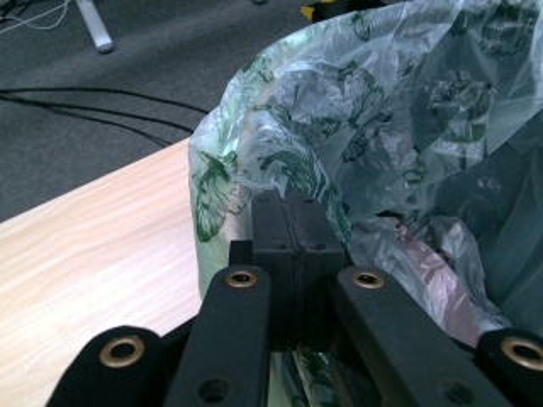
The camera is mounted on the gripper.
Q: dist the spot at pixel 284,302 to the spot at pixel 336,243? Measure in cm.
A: Approximately 1.8 centimetres.
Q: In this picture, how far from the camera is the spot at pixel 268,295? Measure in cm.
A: Approximately 6.8 centimetres.
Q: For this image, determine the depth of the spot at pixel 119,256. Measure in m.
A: 0.402 metres, roughly.
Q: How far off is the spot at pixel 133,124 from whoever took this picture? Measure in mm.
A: Around 1327 millimetres.
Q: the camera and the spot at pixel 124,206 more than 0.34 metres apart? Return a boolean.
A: True
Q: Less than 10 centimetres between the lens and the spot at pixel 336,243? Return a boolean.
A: True
